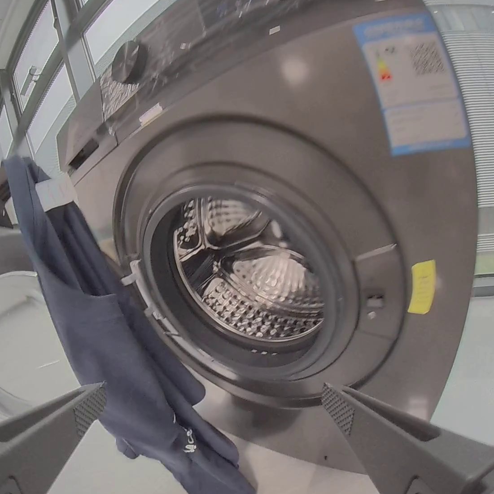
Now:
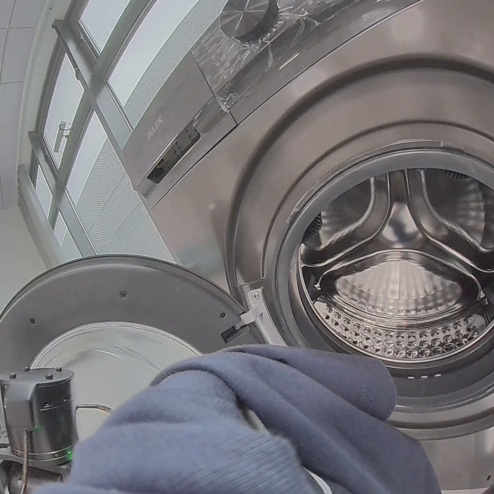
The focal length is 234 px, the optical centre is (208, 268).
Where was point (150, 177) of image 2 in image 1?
[71, 164]
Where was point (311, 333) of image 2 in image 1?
[174, 299]
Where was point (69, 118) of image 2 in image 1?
[40, 64]
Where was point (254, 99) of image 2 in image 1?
[127, 129]
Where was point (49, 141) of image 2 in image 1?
[18, 82]
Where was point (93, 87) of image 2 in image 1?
[68, 39]
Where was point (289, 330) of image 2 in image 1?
[154, 293]
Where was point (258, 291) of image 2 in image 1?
[135, 262]
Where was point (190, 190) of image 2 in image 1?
[93, 181]
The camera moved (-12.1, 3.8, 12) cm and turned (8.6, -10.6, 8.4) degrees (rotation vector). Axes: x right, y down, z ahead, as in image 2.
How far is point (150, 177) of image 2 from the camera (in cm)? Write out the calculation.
Same point in image 1: (71, 164)
Lens distortion: too large to triangulate
Estimated depth ~ 33.2 cm
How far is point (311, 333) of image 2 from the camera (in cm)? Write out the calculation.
Same point in image 1: (174, 299)
Lens distortion: too large to triangulate
Estimated depth ~ 32.0 cm
